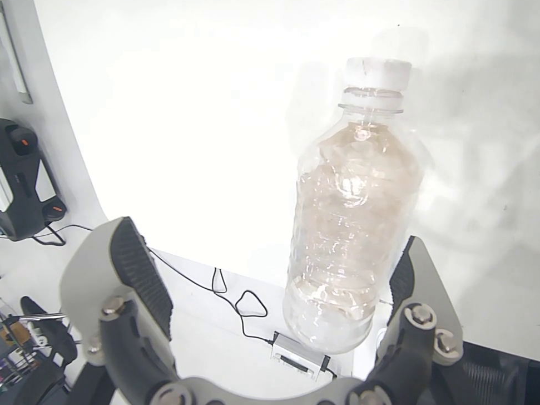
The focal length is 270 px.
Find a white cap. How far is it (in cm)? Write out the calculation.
Pixel: (364, 71)
Edges: (345, 71), (409, 76)
Apparent span = √((409 - 345)² + (76 - 71)²) = 64 px
Real span ≈ 3.5 cm
Distance from the camera = focal length · real span / apparent span = 270 · 3.5 / 64 = 14.8 cm
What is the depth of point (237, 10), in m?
0.163
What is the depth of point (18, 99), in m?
1.354
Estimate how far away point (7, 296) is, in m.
3.180
